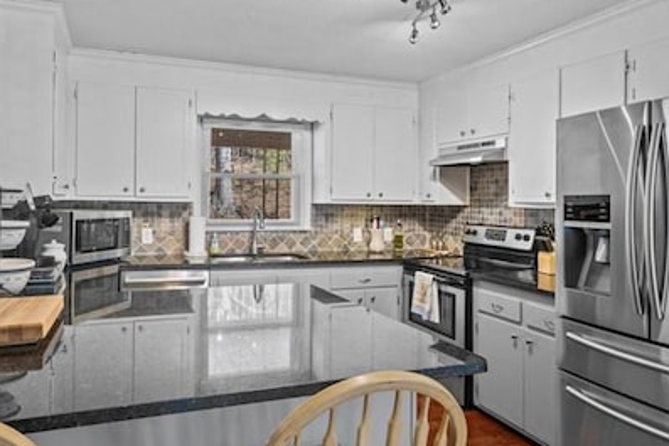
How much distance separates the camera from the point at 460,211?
4.57 metres

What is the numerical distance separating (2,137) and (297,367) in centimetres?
221

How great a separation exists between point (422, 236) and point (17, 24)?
3.55 meters

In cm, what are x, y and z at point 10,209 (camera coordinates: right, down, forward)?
(-169, -7, 263)

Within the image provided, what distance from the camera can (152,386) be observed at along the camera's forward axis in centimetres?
111

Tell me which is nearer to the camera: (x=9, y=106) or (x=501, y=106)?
(x=9, y=106)

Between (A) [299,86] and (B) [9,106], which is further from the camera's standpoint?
(A) [299,86]

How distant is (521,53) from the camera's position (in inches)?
135

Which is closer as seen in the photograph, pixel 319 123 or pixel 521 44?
pixel 521 44

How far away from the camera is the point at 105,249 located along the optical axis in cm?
326

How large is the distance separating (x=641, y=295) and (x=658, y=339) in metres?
0.16

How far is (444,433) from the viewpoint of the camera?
112cm

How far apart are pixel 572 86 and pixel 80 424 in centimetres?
301

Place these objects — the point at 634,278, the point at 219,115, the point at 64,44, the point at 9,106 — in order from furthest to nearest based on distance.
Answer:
1. the point at 219,115
2. the point at 64,44
3. the point at 9,106
4. the point at 634,278

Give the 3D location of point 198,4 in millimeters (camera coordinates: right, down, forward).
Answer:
(-716, -1146, 2667)

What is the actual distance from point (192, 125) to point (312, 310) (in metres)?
2.39

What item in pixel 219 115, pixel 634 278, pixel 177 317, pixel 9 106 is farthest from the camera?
pixel 219 115

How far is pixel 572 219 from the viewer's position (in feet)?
7.99

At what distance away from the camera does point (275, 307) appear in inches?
75.6

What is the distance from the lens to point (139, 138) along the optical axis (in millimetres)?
3628

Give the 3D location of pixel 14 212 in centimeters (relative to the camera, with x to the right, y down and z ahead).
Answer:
(-168, -5, 266)

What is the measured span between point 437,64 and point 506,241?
1.37 m

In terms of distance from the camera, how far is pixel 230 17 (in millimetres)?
2873
